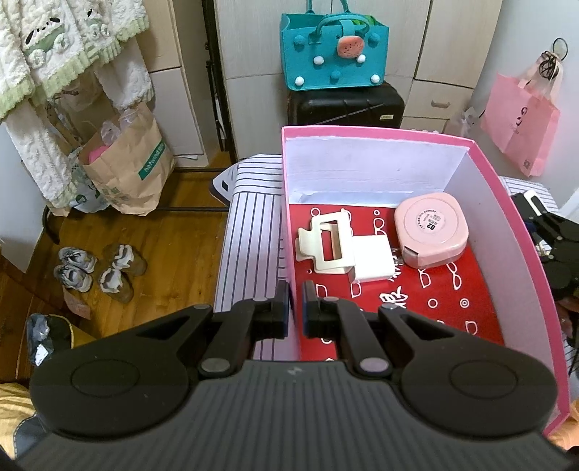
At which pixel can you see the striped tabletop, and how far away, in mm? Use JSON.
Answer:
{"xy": [253, 224], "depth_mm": 289}

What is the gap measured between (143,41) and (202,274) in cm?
92.0

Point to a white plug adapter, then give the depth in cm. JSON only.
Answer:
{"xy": [373, 261], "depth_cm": 24.0}

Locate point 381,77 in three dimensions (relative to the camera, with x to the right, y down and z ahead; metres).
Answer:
(0.267, -0.441, 0.691)

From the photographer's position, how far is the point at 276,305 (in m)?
0.10

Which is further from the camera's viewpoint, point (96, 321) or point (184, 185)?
point (184, 185)

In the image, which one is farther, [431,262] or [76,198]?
[76,198]

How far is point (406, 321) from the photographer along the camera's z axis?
8.1 cm

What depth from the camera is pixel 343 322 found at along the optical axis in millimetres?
81

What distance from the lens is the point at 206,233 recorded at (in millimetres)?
1068

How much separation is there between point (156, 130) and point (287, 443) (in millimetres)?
1074

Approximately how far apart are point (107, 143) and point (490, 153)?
1535 mm

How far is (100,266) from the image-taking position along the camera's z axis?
928mm

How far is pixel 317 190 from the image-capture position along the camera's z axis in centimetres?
28.0

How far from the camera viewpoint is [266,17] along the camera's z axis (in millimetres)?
634

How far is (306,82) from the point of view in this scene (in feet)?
2.24

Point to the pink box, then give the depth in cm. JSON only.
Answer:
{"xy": [506, 203], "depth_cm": 19.3}

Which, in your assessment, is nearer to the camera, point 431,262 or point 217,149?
point 431,262

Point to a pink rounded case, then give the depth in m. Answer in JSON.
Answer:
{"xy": [430, 232], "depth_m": 0.239}

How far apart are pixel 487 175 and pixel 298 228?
20.4 cm

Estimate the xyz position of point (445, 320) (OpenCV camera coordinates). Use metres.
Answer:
(0.143, 0.089, 0.211)
